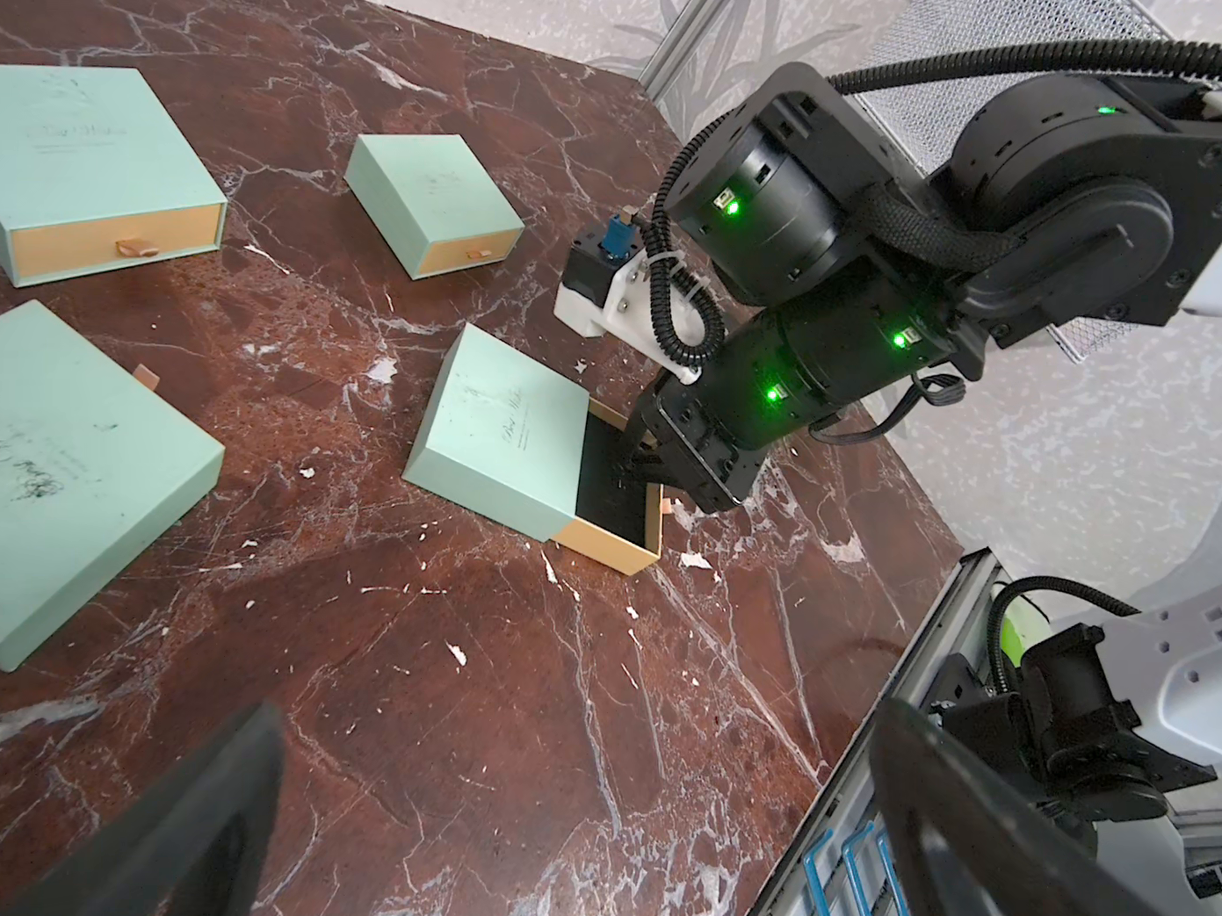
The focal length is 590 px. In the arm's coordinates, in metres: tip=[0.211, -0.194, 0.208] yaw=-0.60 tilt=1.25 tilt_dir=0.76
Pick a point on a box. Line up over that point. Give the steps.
Box: at (435, 205)
Spot straight below the gripper: (292, 854)
Error right in the picture ≈ -0.018 m, after correcting for the viewing angle (in raw pixels, the point is right of the landing spot)
Error up in the picture ≈ 0.333 m
Picture right, in the arm's axes = (cos(yaw), sin(yaw)) = (cos(-0.60), sin(-0.60)) = (0.825, -0.565)
Picture up, in the arm's axes = (-sin(yaw), cos(yaw)) = (0.565, 0.825)
Move = error right × picture right + error up × picture up = -0.018 × (0.825, -0.565) + 0.333 × (0.565, 0.825) = (0.173, 0.285) m
Target = tip + move = (0.211, -0.194) + (0.173, 0.285) = (0.384, 0.091) m
Distance to move = √(0.173² + 0.285²) = 0.333 m
Lined up before the move (within 0.02 m)? 0.333 ≥ 0.02, so no
